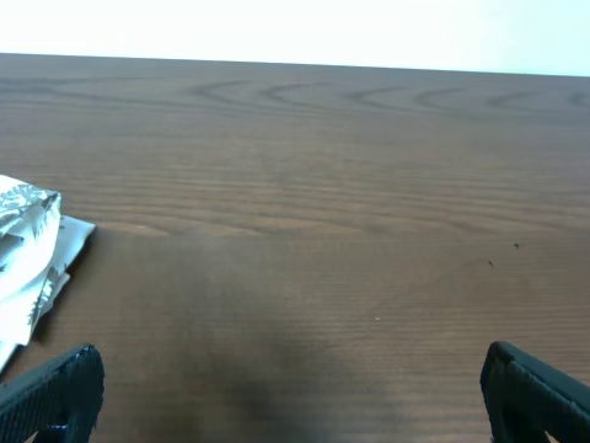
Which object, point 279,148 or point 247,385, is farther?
point 279,148

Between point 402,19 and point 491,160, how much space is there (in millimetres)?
256

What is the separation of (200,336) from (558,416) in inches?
8.48

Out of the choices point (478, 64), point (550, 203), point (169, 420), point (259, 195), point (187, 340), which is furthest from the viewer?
point (478, 64)

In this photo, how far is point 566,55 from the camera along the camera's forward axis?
0.629 m

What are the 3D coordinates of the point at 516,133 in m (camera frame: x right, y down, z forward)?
(0.271, -0.108, 0.492)

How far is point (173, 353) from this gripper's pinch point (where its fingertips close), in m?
0.171

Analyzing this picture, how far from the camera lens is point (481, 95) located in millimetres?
565

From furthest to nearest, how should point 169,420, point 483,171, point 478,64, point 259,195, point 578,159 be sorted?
1. point 478,64
2. point 578,159
3. point 483,171
4. point 259,195
5. point 169,420

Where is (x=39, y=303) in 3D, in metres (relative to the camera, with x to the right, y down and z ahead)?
(-0.152, 0.049, 0.232)

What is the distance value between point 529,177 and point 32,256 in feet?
1.474

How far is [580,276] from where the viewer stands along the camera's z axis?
0.326m

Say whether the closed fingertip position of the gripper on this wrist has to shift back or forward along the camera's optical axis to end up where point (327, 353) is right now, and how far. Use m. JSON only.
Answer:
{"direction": "forward", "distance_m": 0.159}

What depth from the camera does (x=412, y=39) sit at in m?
0.584

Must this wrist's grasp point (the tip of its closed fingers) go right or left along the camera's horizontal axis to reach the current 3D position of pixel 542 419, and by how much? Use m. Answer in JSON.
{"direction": "right", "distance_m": 0.050}

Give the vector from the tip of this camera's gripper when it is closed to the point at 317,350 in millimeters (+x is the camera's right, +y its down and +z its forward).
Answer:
(18, 48, 160)

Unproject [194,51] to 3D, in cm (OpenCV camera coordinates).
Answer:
(-14.2, -24.1, 55.9)

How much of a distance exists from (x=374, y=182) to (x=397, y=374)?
0.195 metres

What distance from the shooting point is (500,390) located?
0.290 feet

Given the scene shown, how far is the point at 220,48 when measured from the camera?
22.08 inches

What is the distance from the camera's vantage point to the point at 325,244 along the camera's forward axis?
1.064 ft

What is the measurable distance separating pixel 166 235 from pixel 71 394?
24.1 centimetres

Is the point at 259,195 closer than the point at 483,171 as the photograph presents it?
Yes

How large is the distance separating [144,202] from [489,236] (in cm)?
30.0

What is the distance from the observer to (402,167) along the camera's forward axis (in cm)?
41.5

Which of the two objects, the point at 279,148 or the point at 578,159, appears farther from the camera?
the point at 578,159

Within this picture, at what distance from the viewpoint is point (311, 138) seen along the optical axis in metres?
0.439
